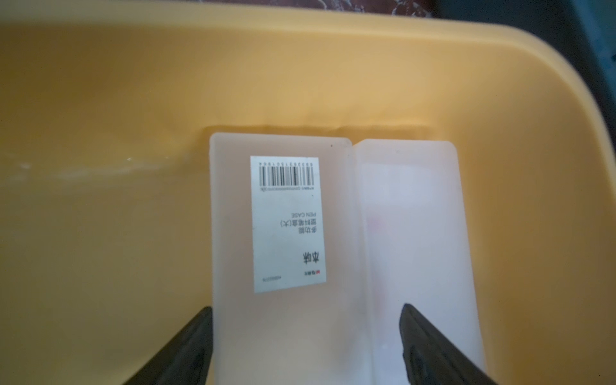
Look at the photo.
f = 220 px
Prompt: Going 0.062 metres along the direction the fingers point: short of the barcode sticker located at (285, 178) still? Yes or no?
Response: no

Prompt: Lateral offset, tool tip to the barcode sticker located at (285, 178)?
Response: left 0.010 metres

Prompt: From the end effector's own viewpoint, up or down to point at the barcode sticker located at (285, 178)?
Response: up

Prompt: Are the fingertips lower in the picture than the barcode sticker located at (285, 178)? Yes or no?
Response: yes

